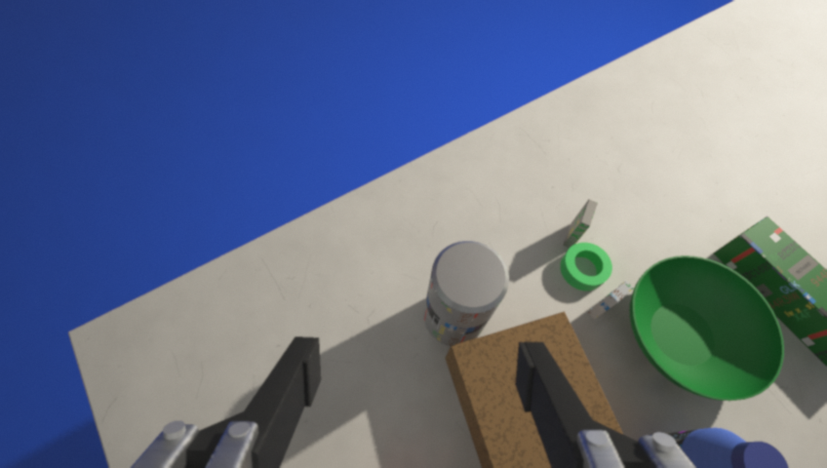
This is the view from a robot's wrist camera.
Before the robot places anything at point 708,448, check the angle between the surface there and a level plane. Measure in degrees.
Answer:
64
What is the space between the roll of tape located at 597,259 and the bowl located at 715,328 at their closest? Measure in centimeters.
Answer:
2.7
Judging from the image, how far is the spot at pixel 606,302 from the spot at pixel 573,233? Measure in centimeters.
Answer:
8.6
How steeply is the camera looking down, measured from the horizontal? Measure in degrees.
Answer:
62
